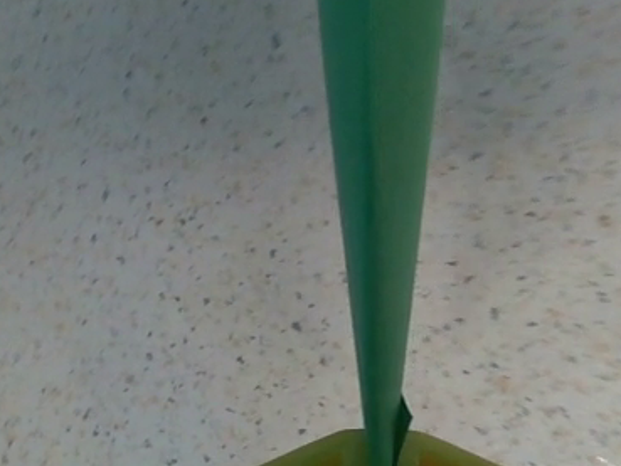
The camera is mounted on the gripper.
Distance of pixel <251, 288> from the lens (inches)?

10.0 inches

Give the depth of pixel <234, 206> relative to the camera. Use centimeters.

25.3 centimeters

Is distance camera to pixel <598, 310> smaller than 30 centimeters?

yes

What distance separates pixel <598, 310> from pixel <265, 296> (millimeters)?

119 millimeters

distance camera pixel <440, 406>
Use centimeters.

22.8 centimeters

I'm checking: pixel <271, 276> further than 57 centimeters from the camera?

no

